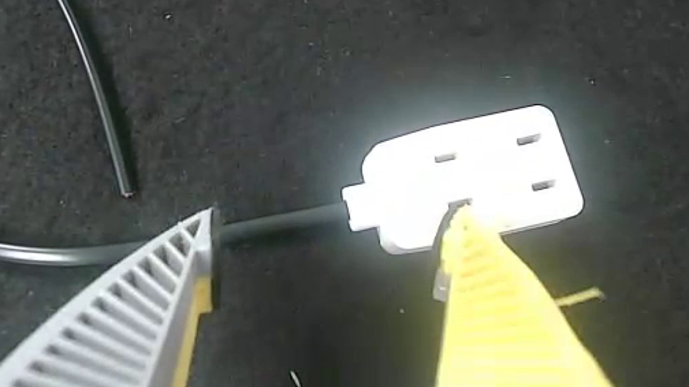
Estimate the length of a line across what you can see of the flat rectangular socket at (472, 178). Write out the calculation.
True span ~ 5.6 cm
Endpoints: (346, 205), (568, 159)
Apparent span = sqrt((568 - 346)**2 + (205 - 159)**2) = 227 px
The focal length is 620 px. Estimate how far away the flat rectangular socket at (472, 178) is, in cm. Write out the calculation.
Distance from the camera = focal length * true span / apparent span = 620 * 5.6 / 227 = 15.3 cm
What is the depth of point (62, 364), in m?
0.081
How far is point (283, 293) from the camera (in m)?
0.157
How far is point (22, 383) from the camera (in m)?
0.078
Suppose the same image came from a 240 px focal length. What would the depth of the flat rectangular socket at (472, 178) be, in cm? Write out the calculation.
Distance from the camera = focal length * true span / apparent span = 240 * 5.6 / 227 = 5.9 cm
